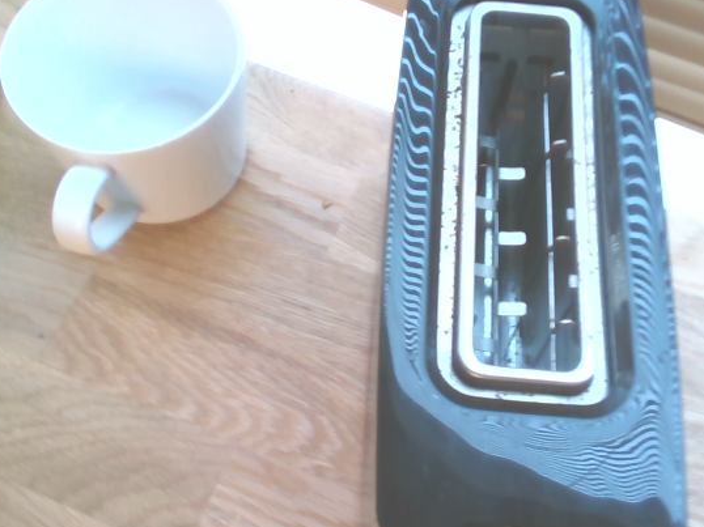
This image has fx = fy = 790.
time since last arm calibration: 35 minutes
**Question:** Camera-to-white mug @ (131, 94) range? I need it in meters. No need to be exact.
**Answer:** About 0.43 metres from the camera.

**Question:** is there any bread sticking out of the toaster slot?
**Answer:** no, the slot is empty.

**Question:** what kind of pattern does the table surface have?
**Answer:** wood grain

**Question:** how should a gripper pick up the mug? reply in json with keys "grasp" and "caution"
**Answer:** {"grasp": "close the fingers around the handle or pinch the rim", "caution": "keep it upright and grip gently so it doesn't slip or chip"}

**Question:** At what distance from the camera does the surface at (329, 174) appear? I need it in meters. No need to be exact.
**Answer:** The surface at (329, 174) sits about 0.42 metres away.

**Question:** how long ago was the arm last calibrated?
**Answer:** 35 minutes ago

